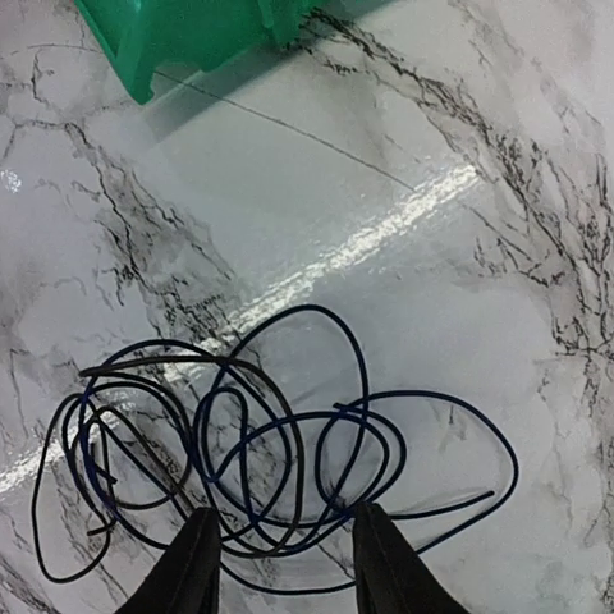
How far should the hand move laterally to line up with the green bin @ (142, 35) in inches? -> 1.6 inches to the left
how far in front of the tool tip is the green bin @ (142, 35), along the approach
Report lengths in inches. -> 2.5 inches
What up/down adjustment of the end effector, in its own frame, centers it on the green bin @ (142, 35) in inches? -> 4.3 inches up
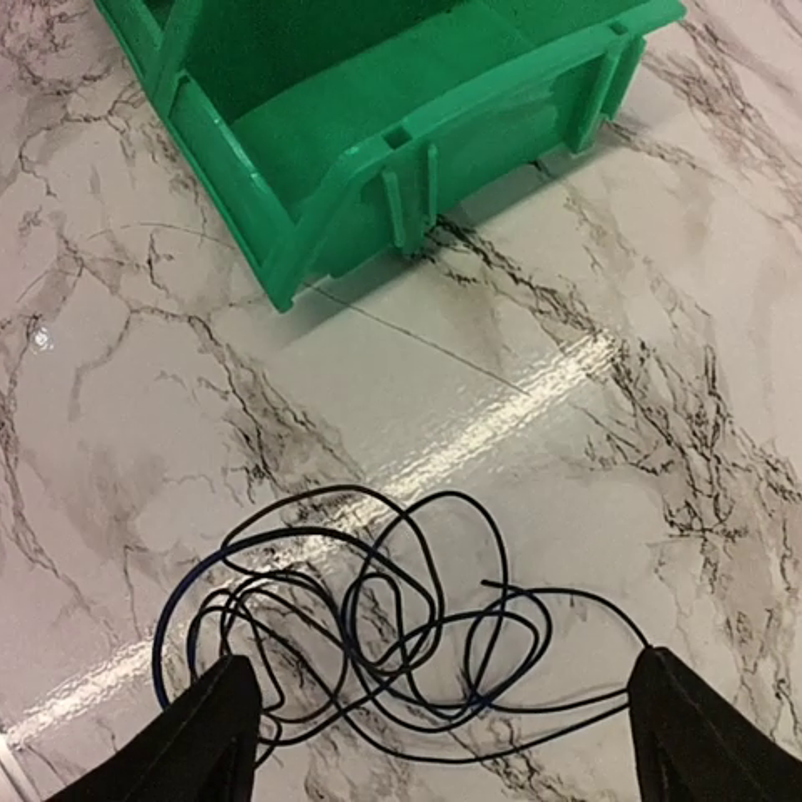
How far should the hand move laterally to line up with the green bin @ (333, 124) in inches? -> 1.9 inches to the left
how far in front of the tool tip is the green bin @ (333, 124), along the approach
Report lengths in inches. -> 8.1 inches
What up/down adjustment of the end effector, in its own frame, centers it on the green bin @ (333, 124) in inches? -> 3.7 inches up
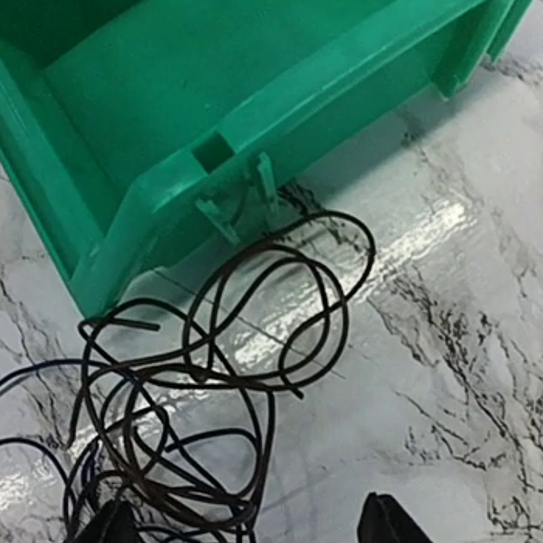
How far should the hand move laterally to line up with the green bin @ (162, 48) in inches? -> 1.3 inches to the left
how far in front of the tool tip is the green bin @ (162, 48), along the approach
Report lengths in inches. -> 5.9 inches
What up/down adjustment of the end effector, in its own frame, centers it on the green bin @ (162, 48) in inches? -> 2.9 inches up
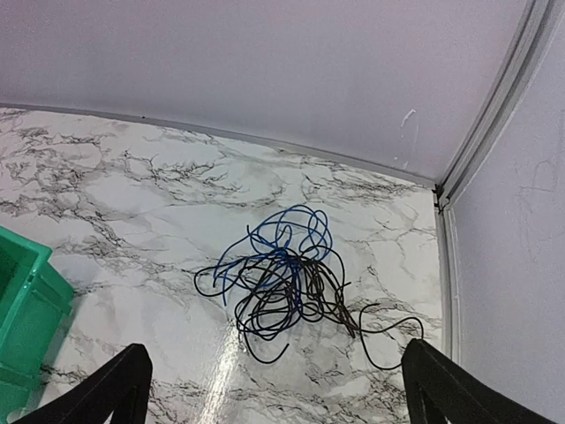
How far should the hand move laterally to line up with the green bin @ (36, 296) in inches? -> 8.5 inches to the left
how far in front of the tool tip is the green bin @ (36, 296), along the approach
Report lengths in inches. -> 3.7 inches
